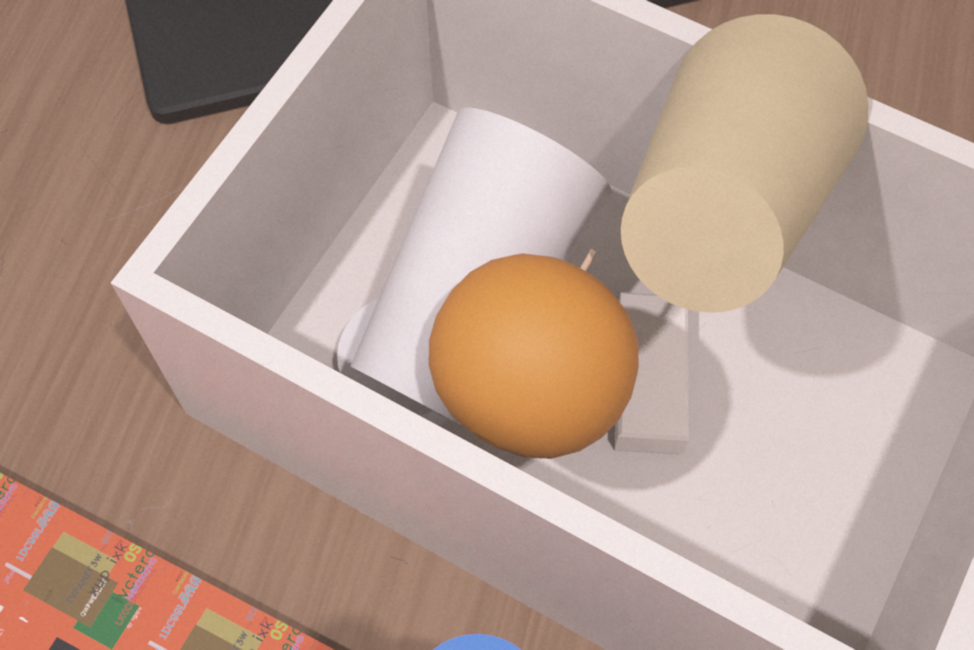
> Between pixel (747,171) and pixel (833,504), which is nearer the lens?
Pixel (747,171)
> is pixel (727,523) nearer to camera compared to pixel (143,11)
Yep
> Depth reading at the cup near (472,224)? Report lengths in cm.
Approximately 46.0 centimeters
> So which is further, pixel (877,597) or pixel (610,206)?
Pixel (610,206)
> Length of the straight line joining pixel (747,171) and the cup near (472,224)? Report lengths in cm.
Approximately 11.6 centimeters
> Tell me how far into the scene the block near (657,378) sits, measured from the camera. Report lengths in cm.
Approximately 52.4 centimeters
